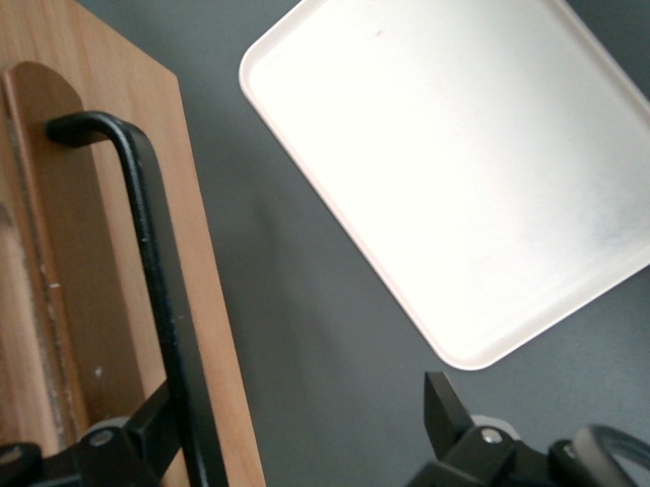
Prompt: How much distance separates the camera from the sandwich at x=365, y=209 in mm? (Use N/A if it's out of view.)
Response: N/A

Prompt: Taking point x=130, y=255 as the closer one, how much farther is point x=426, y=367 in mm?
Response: about 204 mm

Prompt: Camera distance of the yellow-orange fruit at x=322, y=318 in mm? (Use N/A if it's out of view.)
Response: N/A

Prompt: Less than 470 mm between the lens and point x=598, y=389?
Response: yep

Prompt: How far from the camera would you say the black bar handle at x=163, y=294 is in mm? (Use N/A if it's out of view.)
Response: about 122 mm

